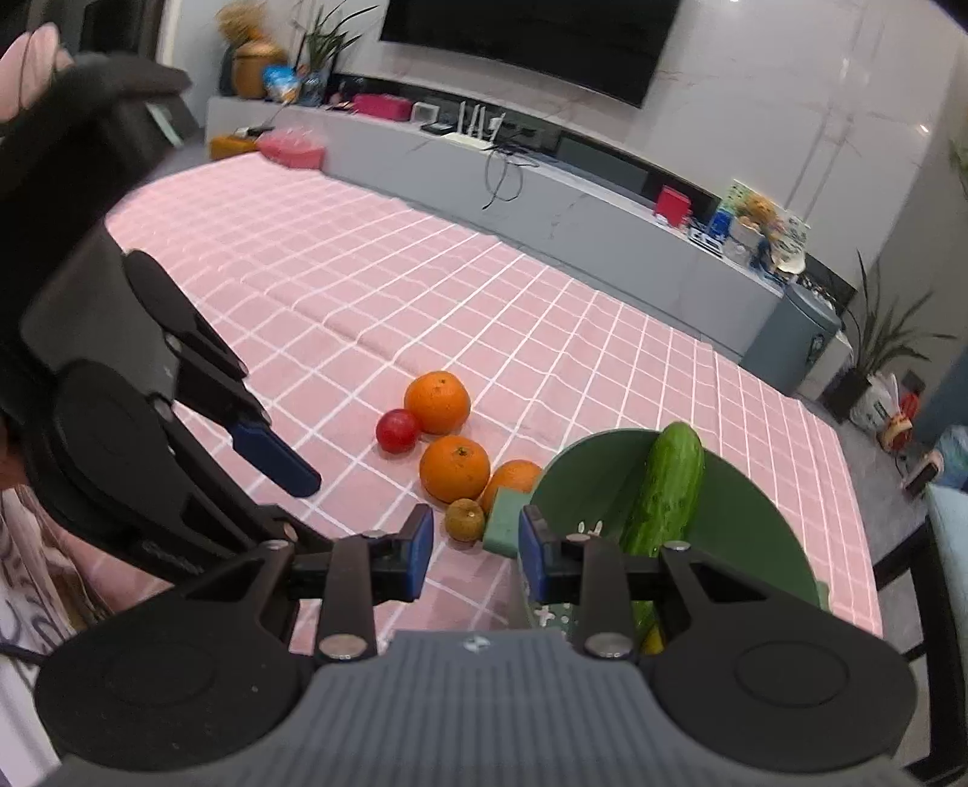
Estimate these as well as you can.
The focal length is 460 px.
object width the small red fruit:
3.0 cm.
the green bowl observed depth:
26.1 cm.
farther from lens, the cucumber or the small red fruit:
The small red fruit.
